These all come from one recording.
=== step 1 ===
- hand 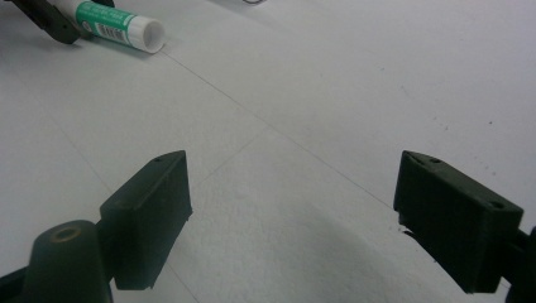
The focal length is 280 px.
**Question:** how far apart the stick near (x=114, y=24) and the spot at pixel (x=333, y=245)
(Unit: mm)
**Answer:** 221mm.

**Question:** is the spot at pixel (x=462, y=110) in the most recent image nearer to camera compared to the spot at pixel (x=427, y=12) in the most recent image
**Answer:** Yes.

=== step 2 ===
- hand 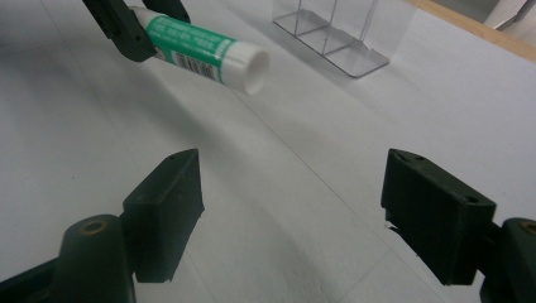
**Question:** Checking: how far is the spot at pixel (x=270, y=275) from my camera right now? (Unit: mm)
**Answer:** 144mm.

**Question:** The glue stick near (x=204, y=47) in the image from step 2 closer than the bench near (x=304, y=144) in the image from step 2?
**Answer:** Yes.

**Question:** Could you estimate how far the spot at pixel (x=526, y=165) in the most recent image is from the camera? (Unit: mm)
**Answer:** 204mm.

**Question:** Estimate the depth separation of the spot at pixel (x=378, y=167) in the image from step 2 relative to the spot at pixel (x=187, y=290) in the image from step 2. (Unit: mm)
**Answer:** 57mm.

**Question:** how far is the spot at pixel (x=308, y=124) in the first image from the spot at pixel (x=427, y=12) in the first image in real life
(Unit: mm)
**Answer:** 177mm.

